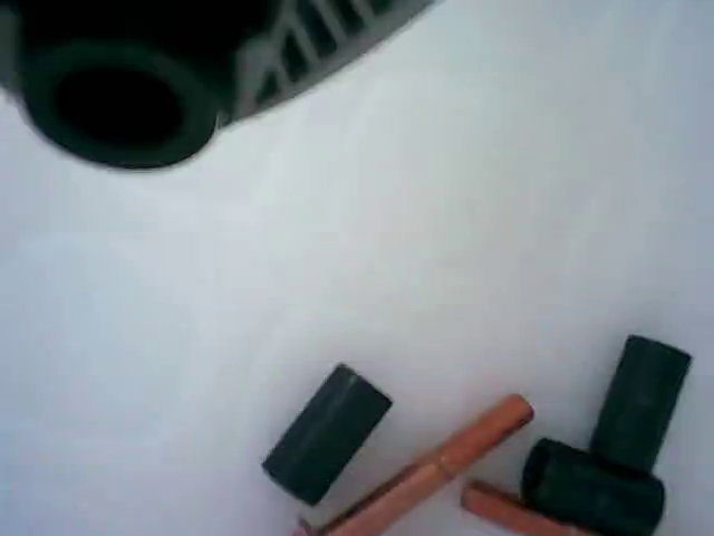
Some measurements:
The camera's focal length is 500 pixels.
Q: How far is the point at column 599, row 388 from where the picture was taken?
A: 30.7 cm.
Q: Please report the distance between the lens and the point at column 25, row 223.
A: 29.2 cm.
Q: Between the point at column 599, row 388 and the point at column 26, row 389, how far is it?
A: 33.8 cm.
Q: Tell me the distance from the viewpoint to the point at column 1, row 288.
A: 29.1 cm.
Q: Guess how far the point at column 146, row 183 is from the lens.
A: 29.6 cm.
